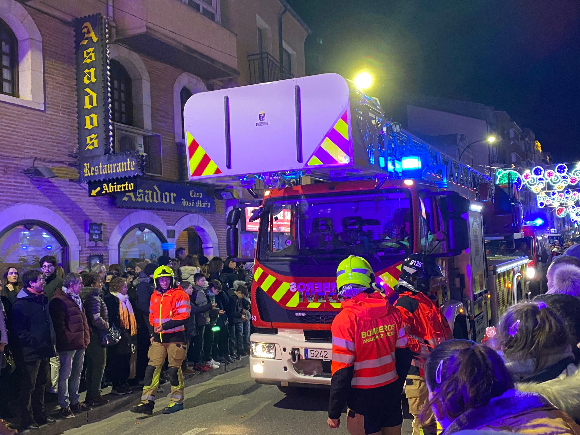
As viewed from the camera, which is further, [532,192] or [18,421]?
[532,192]

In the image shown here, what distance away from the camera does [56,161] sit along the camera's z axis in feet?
33.7

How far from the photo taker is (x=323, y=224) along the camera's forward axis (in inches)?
255

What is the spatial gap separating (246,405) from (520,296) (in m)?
7.27

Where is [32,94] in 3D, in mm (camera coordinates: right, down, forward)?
(-4953, -2375, 9930)

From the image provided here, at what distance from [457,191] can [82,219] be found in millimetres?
7407

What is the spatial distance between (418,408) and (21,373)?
4465 millimetres

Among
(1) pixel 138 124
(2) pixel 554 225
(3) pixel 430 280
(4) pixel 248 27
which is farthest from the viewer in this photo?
(2) pixel 554 225

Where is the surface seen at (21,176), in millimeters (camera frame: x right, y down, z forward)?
(-4976, -757, 9578)

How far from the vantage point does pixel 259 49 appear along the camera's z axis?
18234 millimetres

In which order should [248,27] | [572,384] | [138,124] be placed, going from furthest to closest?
[248,27] > [138,124] > [572,384]

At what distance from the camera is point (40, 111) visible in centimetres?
1005

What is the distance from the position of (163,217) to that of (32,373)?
24.2ft

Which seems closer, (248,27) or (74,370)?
(74,370)

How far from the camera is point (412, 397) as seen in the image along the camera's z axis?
452 cm

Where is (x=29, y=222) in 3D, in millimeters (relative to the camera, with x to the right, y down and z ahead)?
(-4915, 99, 9750)

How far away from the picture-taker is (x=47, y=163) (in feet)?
33.0

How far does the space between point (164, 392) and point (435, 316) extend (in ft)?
16.1

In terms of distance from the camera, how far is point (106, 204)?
37.0 feet

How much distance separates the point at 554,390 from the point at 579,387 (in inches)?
4.2

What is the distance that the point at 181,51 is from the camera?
12.7 metres

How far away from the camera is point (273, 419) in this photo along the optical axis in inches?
235

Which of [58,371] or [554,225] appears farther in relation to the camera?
[554,225]
